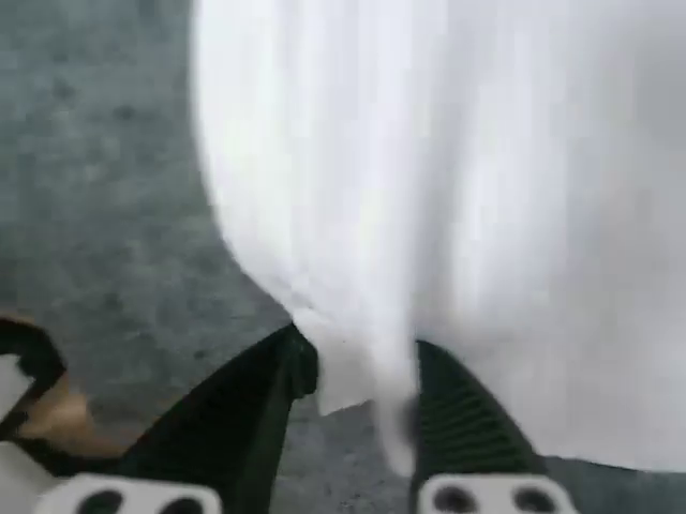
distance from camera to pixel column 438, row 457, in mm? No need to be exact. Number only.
85
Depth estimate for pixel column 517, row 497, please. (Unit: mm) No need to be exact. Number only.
76
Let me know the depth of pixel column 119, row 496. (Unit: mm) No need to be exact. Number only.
73
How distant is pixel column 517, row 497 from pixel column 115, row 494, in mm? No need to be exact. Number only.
61
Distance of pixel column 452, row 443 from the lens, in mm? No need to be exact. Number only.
89
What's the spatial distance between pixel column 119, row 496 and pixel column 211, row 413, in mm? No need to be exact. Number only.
24
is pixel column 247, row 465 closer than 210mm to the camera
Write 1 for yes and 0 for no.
1
